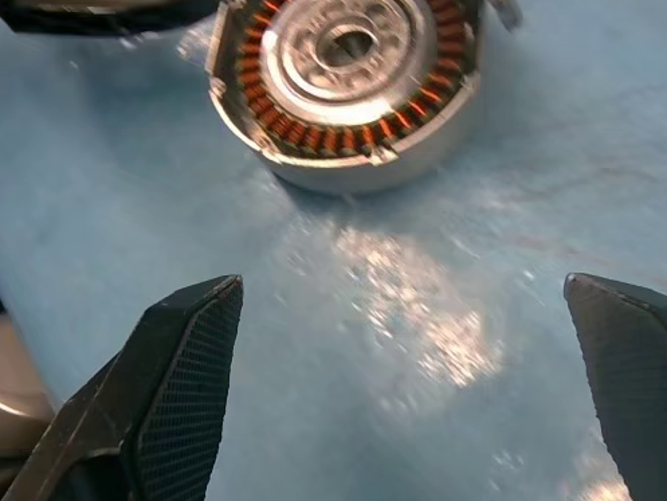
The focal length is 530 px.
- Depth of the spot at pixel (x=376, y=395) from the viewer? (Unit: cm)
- 17.5 cm
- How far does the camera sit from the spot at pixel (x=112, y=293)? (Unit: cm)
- 21.1 cm
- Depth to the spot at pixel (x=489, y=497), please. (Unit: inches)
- 6.3 in
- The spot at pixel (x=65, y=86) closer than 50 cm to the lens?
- Yes
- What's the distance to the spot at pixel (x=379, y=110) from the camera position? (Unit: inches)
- 6.7 in
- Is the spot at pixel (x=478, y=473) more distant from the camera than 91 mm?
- Yes
